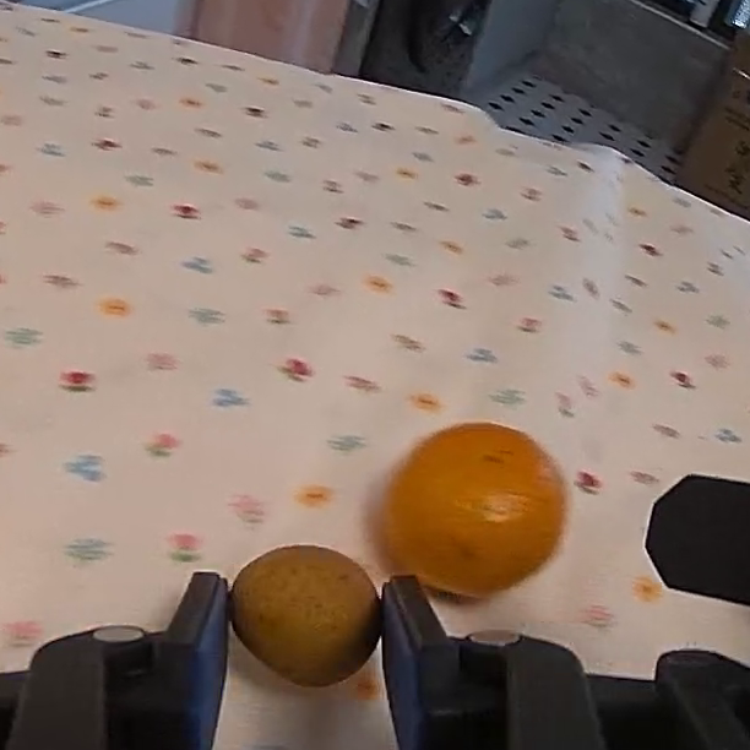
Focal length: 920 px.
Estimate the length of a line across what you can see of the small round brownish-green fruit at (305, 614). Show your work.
True size ≈ 2.4 cm
Opposite edges: (305, 545), (305, 686)
Apparent size = 686 - 545 = 141 px
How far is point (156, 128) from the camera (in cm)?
32.0
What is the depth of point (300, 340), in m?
0.248
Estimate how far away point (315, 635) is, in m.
0.141
